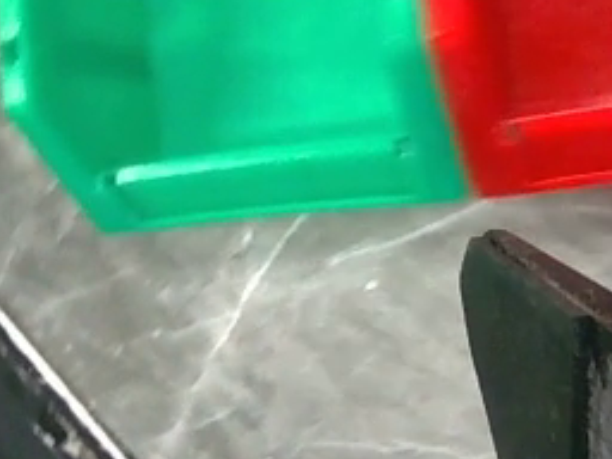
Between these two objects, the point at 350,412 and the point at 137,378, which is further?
the point at 137,378

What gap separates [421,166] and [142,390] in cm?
14.3

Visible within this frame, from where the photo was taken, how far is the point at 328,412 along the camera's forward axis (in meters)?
0.321

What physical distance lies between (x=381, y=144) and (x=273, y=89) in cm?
6.9

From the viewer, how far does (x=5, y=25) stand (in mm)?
258

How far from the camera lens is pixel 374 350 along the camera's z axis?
0.315m

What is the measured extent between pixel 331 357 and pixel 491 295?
0.621 feet

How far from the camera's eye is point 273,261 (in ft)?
1.060

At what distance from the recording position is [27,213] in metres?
0.352

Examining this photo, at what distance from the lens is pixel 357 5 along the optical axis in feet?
1.004

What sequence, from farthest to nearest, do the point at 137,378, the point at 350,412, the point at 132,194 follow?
the point at 137,378 > the point at 350,412 > the point at 132,194

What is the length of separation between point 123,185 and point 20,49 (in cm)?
5.3

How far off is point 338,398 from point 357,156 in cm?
9.5

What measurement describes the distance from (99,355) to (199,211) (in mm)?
86

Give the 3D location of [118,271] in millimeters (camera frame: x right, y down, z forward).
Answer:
(-69, 15, 342)

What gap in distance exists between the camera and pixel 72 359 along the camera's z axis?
350 millimetres

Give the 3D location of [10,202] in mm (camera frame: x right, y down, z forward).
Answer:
(-113, -10, 354)

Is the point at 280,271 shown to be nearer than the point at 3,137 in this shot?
Yes

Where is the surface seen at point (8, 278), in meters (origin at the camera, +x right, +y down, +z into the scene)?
(-0.114, 0.019, 0.356)

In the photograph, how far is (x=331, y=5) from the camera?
1.014ft

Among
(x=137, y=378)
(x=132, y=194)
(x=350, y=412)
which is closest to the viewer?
(x=132, y=194)

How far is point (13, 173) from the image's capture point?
35.2cm
